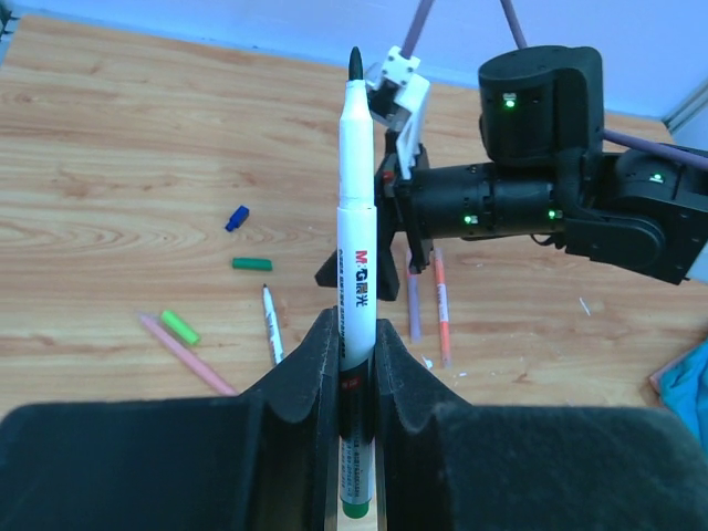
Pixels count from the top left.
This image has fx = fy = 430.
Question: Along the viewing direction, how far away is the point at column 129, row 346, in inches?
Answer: Approximately 15.7 inches.

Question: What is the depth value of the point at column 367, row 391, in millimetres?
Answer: Approximately 118 millimetres.

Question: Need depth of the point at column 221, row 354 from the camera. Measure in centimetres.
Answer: Approximately 41.9 centimetres.

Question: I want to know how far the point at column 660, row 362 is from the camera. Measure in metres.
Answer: Approximately 0.564 metres.

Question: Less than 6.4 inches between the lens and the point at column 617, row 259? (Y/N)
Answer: N.

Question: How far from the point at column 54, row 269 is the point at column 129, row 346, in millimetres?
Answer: Approximately 110 millimetres.

